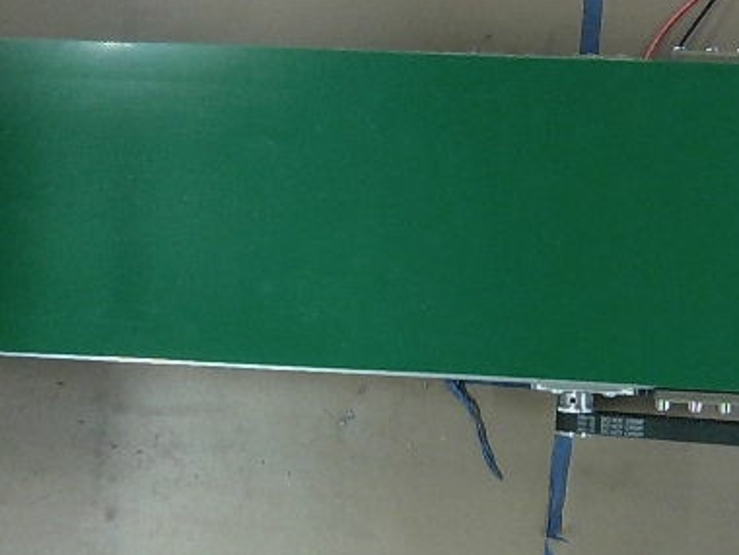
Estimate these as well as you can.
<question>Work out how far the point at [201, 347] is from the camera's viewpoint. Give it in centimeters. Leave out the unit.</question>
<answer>42.9</answer>
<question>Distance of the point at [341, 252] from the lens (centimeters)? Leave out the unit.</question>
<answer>42.4</answer>
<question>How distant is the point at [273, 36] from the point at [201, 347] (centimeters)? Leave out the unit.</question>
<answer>18.3</answer>
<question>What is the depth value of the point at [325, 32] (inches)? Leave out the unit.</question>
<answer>19.8</answer>
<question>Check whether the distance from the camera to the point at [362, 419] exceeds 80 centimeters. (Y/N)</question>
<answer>N.</answer>
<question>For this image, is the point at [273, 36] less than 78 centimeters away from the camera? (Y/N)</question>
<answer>Y.</answer>
